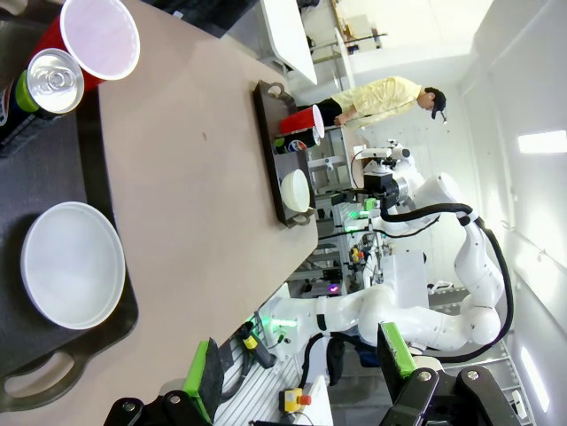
Question: From this vantage point, how far off is point [63, 366]?
Answer: Point [63, 366] lies at roughly 26.8 centimeters from the camera.

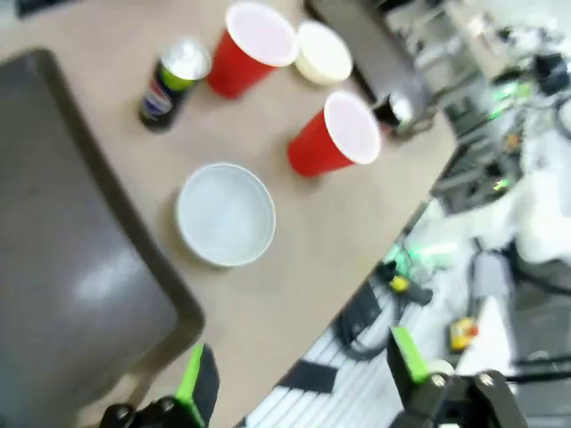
Question: From this vantage point, how far off is point [153, 41]?
Answer: Point [153, 41] lies at roughly 36.9 centimeters from the camera.

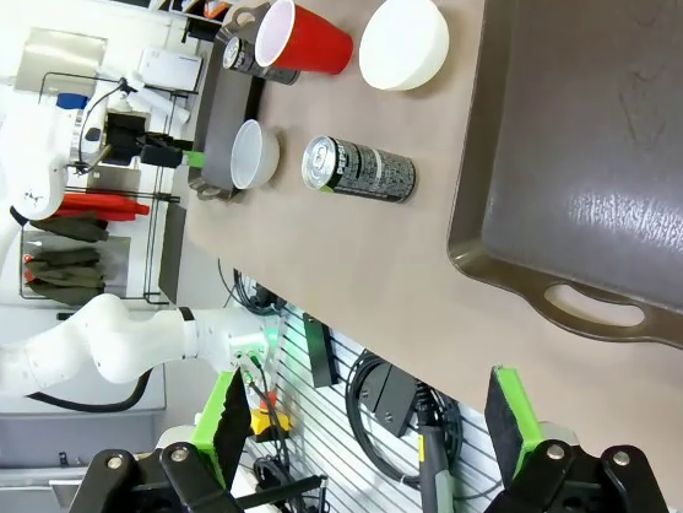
Question: From this vantage point, how far off is point [88, 277]?
Answer: Point [88, 277] lies at roughly 347.2 centimeters from the camera.

